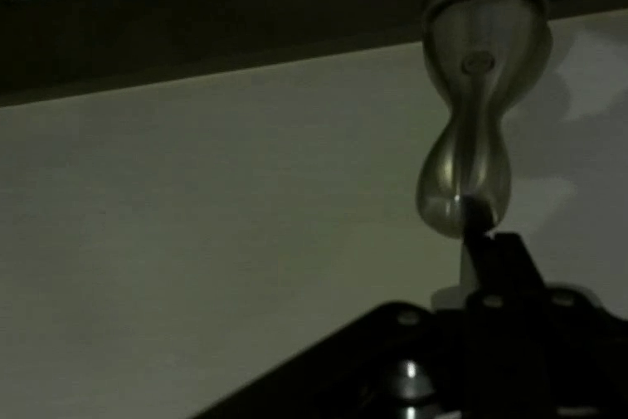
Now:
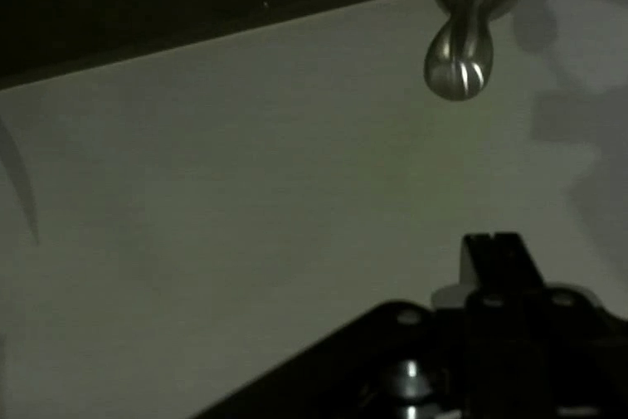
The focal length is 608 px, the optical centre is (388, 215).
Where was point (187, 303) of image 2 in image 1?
[122, 389]
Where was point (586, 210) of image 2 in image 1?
hidden
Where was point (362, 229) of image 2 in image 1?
[332, 318]
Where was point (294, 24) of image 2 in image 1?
[263, 71]
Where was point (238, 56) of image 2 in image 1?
[196, 102]
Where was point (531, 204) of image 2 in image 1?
hidden
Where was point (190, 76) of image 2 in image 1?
[140, 122]
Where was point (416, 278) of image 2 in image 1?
hidden
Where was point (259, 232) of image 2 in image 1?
[210, 312]
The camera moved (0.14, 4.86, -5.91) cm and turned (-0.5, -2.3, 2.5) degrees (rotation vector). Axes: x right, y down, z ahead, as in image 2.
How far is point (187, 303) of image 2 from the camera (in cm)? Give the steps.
Match in image 1: (122, 389)
Lens distortion: small
Corrected for the turn = (122, 389) rotated by (0.5, 2.3, -2.5) degrees = (159, 391)
Disparity in y = 391 - 303 = 88 px
Pixels from centre = 391 - 215 = 176 px
Depth = (focal length * move down - pixels from centre * move ahead) / disparity = (608 * 4.86 - 176 * (-5.91)) / 88 = (2954.88 - (-1040.16)) / 88 = 3995.04 / 88 = 45.4 cm
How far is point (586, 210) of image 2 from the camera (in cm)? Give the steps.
Match in image 1: hidden, so can't triangulate
Depth by eye ~ 36.7 cm
